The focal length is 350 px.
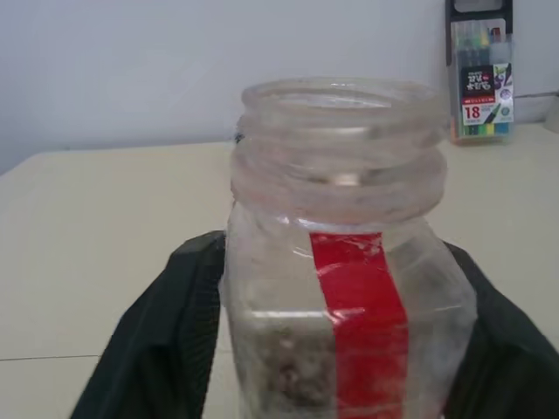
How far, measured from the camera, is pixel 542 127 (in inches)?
19.06

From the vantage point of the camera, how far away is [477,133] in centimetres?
43.1

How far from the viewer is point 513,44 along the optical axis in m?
0.429

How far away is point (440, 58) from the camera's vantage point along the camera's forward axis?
1.547ft

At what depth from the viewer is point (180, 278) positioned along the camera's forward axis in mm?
70

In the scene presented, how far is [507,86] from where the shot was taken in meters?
0.424

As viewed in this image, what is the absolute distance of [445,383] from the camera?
0.066 m

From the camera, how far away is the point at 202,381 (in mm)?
69

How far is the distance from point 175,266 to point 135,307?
12 mm

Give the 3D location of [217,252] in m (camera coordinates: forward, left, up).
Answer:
(0.079, 0.014, -0.009)

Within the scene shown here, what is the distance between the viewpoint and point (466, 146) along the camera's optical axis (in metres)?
0.446

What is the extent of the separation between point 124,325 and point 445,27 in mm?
520

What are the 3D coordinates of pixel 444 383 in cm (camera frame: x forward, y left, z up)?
(6.6, -3.2, -3.3)

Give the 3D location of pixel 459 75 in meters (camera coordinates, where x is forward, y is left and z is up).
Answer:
(0.428, -0.224, 0.171)
